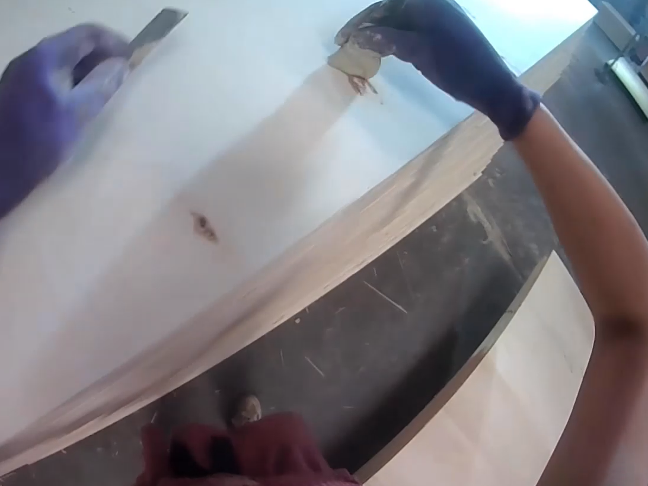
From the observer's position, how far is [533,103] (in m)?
0.21

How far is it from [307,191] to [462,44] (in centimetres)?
15.8

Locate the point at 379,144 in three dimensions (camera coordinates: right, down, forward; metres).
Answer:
(0.043, -0.072, 0.262)

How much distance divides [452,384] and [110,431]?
133.1cm

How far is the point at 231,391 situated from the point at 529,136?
4.440 ft

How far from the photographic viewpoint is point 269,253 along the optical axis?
0.21 m

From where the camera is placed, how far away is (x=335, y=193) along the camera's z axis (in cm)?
24.0

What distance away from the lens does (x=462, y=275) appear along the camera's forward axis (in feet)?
5.74

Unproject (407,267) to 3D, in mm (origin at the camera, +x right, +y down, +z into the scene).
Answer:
(389, 113, 1655)

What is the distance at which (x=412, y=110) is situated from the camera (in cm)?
28.8

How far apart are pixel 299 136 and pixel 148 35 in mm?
131

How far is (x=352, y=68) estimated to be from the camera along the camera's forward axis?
27.4cm

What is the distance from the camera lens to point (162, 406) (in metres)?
1.19

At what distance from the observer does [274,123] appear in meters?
0.25

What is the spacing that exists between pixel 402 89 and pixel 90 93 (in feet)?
0.81

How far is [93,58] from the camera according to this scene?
0.17m

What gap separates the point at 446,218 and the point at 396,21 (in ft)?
5.57

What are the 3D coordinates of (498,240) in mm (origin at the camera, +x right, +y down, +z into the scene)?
(987, -10, 1882)
